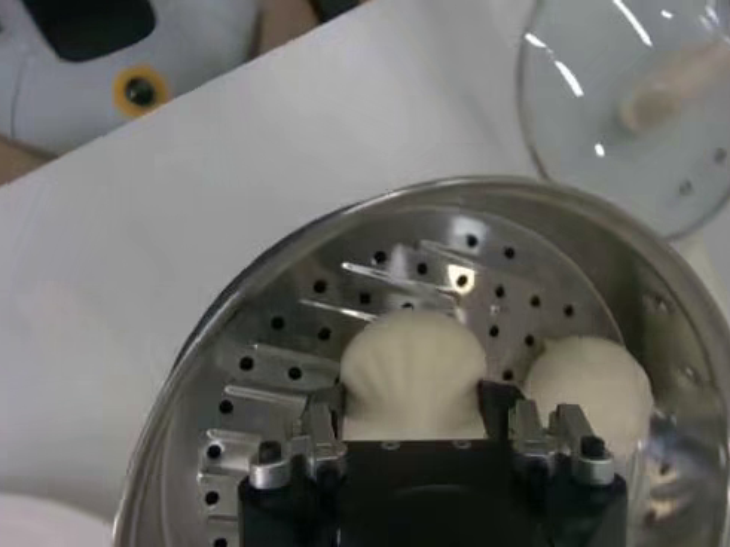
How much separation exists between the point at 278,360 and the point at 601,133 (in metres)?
0.39

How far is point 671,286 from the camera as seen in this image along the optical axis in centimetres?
23.5

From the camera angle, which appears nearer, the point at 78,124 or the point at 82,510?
the point at 82,510

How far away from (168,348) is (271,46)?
2.609ft

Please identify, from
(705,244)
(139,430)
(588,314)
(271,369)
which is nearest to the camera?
(271,369)

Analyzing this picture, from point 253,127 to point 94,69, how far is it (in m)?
0.60

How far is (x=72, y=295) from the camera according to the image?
0.36m

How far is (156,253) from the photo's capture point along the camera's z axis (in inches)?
14.78

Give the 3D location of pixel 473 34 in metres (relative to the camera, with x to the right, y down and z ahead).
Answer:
(0.097, -0.212, 0.432)

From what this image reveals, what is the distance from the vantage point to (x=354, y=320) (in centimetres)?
25.8

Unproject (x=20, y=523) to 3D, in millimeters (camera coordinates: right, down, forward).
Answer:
(-234, 171, 340)

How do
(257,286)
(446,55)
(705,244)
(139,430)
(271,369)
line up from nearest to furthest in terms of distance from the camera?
(257,286)
(271,369)
(139,430)
(446,55)
(705,244)

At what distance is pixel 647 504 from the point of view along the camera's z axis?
28.5 centimetres

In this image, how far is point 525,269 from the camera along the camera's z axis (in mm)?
282

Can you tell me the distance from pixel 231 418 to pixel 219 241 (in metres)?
0.18

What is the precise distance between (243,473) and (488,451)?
14.1cm

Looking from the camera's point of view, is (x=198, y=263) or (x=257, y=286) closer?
(x=257, y=286)

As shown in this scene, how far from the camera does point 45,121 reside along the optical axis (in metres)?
0.81

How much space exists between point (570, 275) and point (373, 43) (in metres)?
0.26

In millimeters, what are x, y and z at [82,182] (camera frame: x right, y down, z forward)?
(-203, -66, 364)

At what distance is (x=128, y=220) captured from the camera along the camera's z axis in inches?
14.61

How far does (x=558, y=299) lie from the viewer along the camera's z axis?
0.29 m

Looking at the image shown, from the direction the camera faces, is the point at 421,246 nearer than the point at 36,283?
Yes
